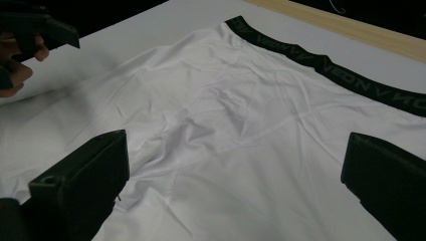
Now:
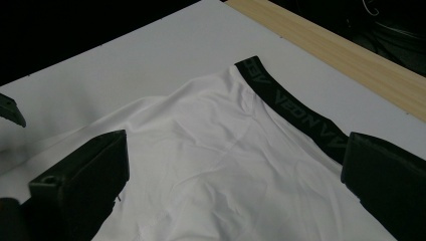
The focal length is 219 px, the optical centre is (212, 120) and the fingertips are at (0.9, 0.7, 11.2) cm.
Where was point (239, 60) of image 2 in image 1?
[228, 19]
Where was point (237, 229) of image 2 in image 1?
[237, 106]
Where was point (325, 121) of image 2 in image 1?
[293, 45]
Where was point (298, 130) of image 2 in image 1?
[275, 52]
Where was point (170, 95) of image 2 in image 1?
[175, 44]
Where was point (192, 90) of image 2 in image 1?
[194, 40]
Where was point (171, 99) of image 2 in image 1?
[177, 47]
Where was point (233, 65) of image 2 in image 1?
[223, 22]
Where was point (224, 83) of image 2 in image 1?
[218, 33]
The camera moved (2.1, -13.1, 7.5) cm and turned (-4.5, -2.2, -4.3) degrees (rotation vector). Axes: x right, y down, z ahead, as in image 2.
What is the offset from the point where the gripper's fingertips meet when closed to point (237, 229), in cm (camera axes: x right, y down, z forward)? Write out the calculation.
Same point in image 1: (237, 106)
Lens distortion: small
With the camera's turn undone = (237, 106) rotated by (4.5, 2.2, 4.3) degrees = (247, 91)
Parallax in y = 91 − 229 = -138 px
Pixels from centre = 91 − 120 = -29 px
Depth = (focal length × move down − pixels from centre × move ahead) ÷ parallax = (219 × (-13.1) − (-29) × 7.5) ÷ (-138) = (-2868.9 − (-217.5)) ÷ (-138) = -2651.4 ÷ (-138) = 19.2 cm
Right of the camera = (x − centre x) × depth ÷ focal length = (237 − 212) × 19.2 ÷ 219 = 2.2 cm
Down from the camera = (y − centre y) × depth ÷ focal length = (229 − 120) × 19.2 ÷ 219 = 9.6 cm
Offset = (right, down, depth) − fingertips = (2.2, 9.6, 19.2) − (0.9, 0.7, 11.2) = (1.3, 8.9, 8.0) cm
Between the fingers? no
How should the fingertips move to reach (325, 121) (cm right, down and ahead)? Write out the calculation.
Same point in image 1: (293, 45)
Lens distortion: small
With the camera's turn undone = (293, 45) rotated by (4.5, 2.2, 4.3) degrees = (312, 31)
Parallax in y = 31 − 121 = -90 px
Pixels from centre = 31 − 120 = -89 px
Depth = (focal length × move down − pixels from centre × move ahead) ÷ parallax = (219 × (-13.1) − (-89) × 7.5) ÷ (-90) = (-2868.9 − (-667.5)) ÷ (-90) = -2201.4 ÷ (-90) = 24.5 cm
Right of the camera = (x − centre x) × depth ÷ focal length = (325 − 212) × 24.5 ÷ 219 = 12.6 cm
Down from the camera = (y − centre y) × depth ÷ focal length = (121 − 120) × 24.5 ÷ 219 = 0.1 cm
Offset = (right, down, depth) − fingertips = (12.6, 0.1, 24.5) − (0.9, 0.7, 11.2) = (11.7, -0.6, 13.3) cm
Between the fingers? no
